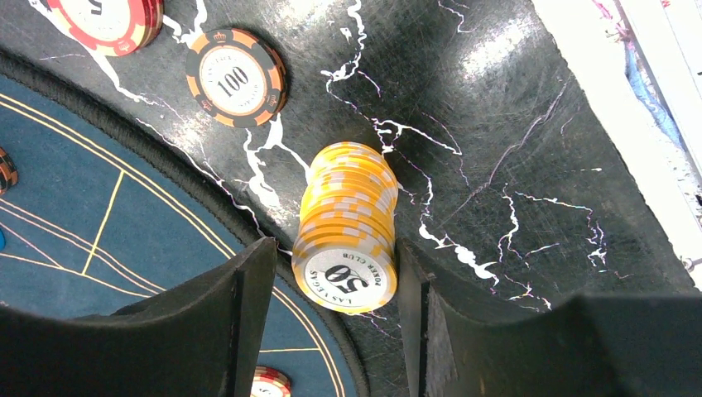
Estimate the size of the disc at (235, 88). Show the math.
Actual size ≈ 3.9 cm
Edges: (235, 29), (235, 126)
Size in pixels = 126 − 29 = 97 px
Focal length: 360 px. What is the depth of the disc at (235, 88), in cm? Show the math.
Distance = focal length × actual size / size in pixels = 360 × 3.9 / 97 = 14.5 cm
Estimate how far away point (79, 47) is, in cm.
15.5
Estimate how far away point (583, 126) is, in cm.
14.4
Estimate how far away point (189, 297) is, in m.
0.083
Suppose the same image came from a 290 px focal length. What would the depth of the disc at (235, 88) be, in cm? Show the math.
Distance = focal length × actual size / size in pixels = 290 × 3.9 / 97 = 11.7 cm
